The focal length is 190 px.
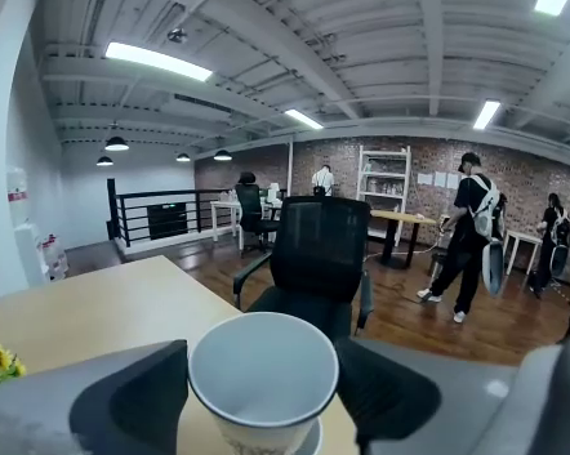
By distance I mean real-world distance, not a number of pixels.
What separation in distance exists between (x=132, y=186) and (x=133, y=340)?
19.828 feet

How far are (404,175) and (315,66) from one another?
100.22 inches

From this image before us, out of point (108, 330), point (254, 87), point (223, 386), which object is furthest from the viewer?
point (254, 87)

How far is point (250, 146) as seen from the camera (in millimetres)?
5434

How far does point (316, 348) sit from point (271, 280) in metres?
2.147

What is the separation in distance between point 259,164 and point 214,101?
2.479m

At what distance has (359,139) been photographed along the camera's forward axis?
417.8cm

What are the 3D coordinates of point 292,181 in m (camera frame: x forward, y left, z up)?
(5.056, -0.197, 1.209)

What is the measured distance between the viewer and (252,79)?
2.897 metres

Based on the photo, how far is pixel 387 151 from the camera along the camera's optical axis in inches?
154.33

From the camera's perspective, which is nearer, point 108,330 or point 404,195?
point 108,330

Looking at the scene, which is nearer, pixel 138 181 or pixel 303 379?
pixel 303 379

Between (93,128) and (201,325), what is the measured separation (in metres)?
6.300

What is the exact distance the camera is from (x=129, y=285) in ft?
1.389

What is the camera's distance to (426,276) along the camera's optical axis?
96.20 inches

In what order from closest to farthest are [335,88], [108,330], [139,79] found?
[108,330], [139,79], [335,88]

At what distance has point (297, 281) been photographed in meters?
1.040

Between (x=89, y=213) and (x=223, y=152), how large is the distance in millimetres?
3909

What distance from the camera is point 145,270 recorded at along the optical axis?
1.728ft

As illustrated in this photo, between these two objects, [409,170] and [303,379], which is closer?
[303,379]

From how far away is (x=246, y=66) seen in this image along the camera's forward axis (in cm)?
251.7

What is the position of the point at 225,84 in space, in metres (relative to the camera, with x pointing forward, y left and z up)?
(2.988, 0.988, 2.604)

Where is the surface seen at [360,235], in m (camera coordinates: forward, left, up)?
(0.952, -0.373, -0.036)
